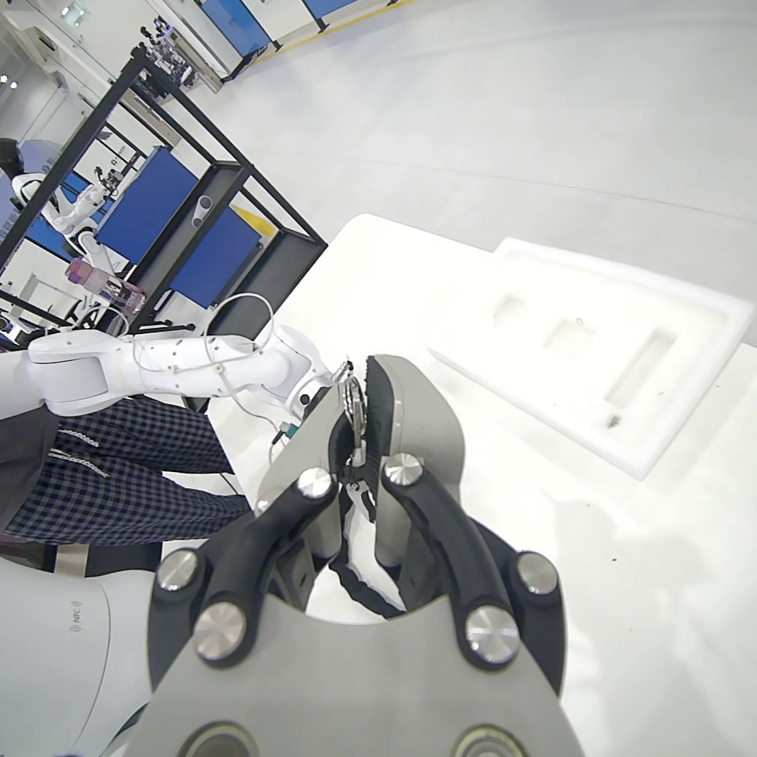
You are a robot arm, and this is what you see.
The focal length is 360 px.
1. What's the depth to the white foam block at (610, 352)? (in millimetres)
388 mm
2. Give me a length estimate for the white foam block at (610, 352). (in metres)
0.302 m
